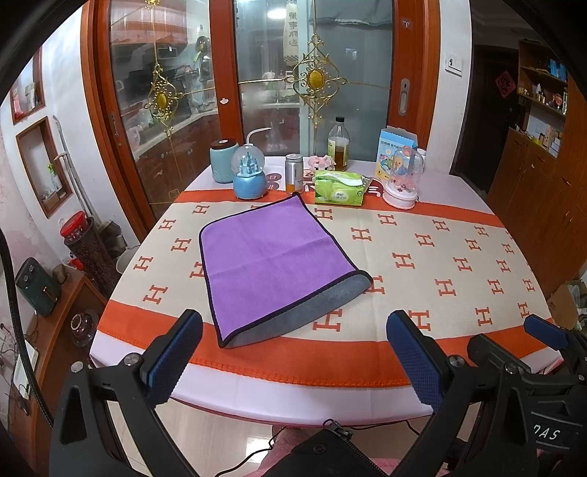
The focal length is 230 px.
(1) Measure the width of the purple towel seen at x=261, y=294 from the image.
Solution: 290 mm
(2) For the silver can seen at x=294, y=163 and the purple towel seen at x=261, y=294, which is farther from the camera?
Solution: the silver can
